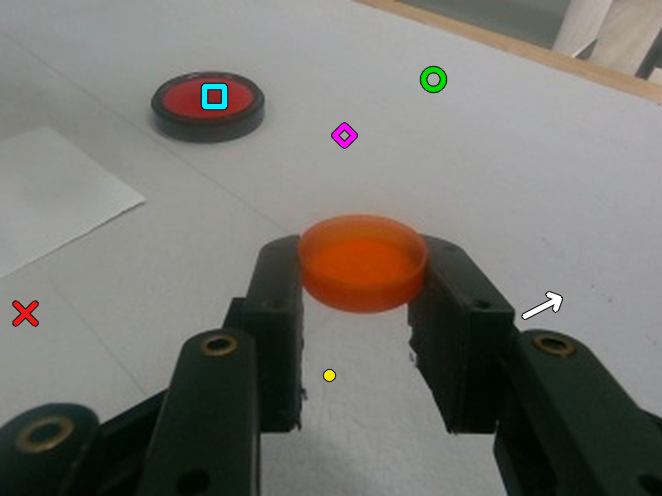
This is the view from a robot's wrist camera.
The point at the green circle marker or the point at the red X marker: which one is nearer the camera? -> point at the red X marker
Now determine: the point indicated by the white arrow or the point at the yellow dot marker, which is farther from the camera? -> point indicated by the white arrow
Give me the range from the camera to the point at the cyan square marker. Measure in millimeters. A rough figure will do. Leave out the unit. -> 278
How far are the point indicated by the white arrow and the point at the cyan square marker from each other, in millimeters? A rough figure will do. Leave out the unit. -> 223
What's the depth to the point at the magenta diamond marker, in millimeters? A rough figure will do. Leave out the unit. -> 278
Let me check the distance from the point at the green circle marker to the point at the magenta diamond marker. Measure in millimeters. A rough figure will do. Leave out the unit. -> 110
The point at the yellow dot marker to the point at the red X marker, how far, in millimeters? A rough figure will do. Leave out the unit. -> 120
